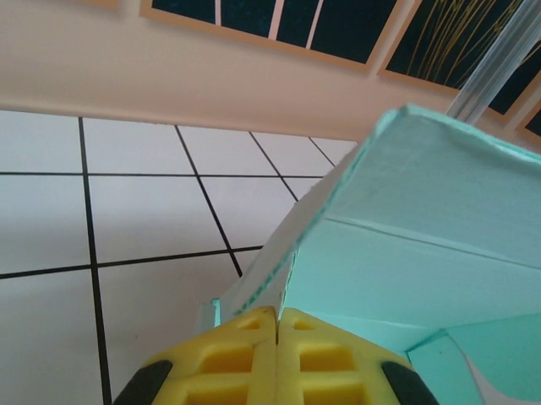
Query: which is deeper the point at x=134, y=348 or the point at x=19, y=40
Result: The point at x=19, y=40
Query: Judging from the image, how far is the point at x=19, y=40 from the point at x=76, y=121?
Result: 8.5 centimeters
Query: From the camera's point of view, is the point at x=494, y=289 or the point at x=349, y=46 farther away?
Result: The point at x=349, y=46
Query: Give me the depth of the point at x=29, y=229.
Result: 22.7 centimeters
Query: Camera-to-point at x=431, y=57 range?
Result: 54.0 centimeters
Query: Work out how far the point at x=76, y=121 is from the camera's viewpoint.
Result: 33.7 centimeters
